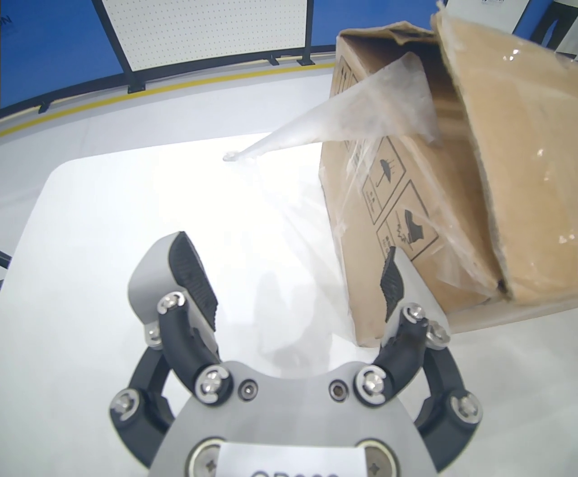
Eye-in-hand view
<question>Please tell me whether the point at x=247, y=131 or the point at x=339, y=349 is farther from the camera.</question>
<answer>the point at x=247, y=131</answer>
<question>Estimate the camera's range to the point at x=436, y=447. (in cm) Roughly is fine.</question>
<answer>6 cm</answer>
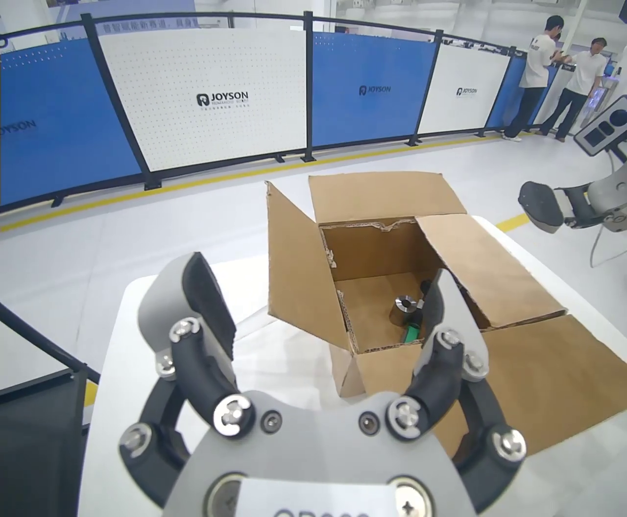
<question>Please tell me whether the point at x=263, y=383 or the point at x=564, y=230 is farther from the camera.</question>
<answer>the point at x=564, y=230</answer>
<question>Estimate the camera's range to the box near x=392, y=244. (in cm) Roughly is fine.</question>
<answer>47 cm</answer>
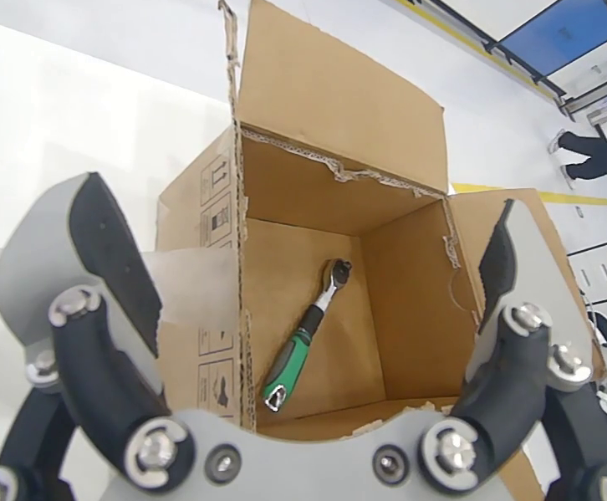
<question>Please tell me whether the wrench near x=307, y=330 or the point at x=475, y=62 is farther from the camera.</question>
<answer>the point at x=475, y=62</answer>
<question>Estimate the camera's range to the point at x=245, y=116. (in cm) Roughly is fine.</question>
<answer>31 cm</answer>
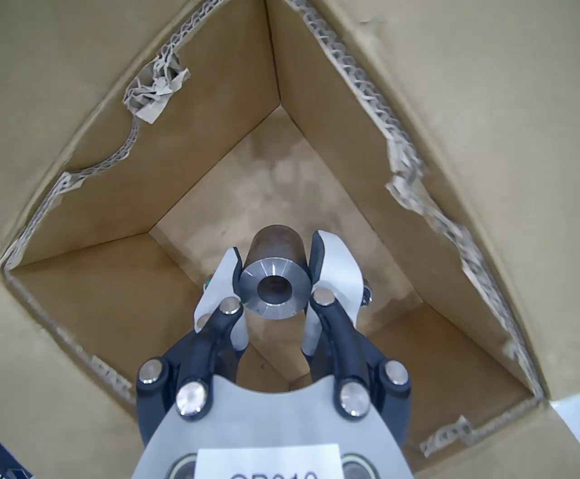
<question>Please tell me whether the point at x=196, y=156 or the dark metal cylinder near x=275, y=280 is farther from the camera.</question>
<answer>the point at x=196, y=156</answer>
<question>Estimate the camera's range to the point at x=344, y=176. (in cm) Roughly is fine.</question>
<answer>22 cm</answer>
